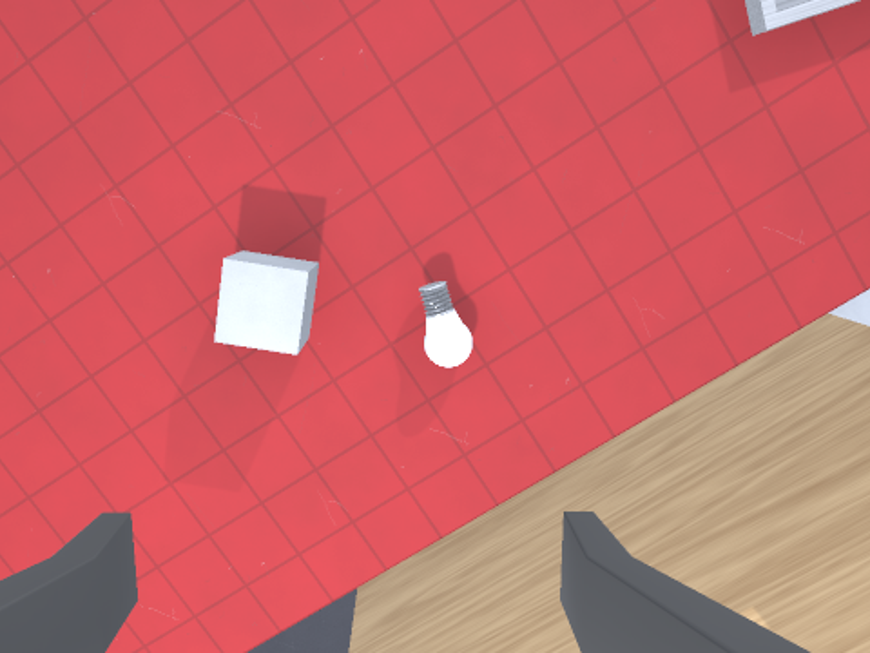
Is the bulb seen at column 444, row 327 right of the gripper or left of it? right
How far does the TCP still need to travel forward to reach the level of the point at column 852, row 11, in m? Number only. 0.291
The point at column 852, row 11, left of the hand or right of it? right
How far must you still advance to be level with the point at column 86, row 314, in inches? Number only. 11.9
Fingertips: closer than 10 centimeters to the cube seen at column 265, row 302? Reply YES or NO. NO
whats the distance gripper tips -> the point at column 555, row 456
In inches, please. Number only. 12.9
